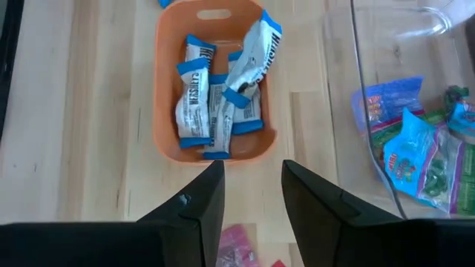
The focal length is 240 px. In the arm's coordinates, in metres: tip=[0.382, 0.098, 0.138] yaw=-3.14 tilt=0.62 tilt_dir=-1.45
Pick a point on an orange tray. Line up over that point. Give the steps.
Orange tray: at (221, 32)
Spot straight below the gripper: (258, 185)
Gap right in the picture ≈ -0.037 m
Gap up in the picture ≈ 0.161 m
Picture right, in the arm's axes = (cos(yaw), sin(yaw)) = (cos(-3.14), sin(-3.14)) = (-1.000, -0.002)
Picture up, in the arm's axes = (-sin(yaw), cos(yaw)) = (0.002, -1.000)
Move = gap right × picture right + gap up × picture up = -0.037 × (-1.000, -0.002) + 0.161 × (0.002, -1.000) = (0.037, -0.161) m
Goal = tip + move = (0.382, 0.098) + (0.037, -0.161) = (0.419, -0.063) m
Length of the move = √(0.037² + (-0.161)²) = 0.165 m
Lined up before moving (within 0.02 m)? 0.165 ≥ 0.02, so no
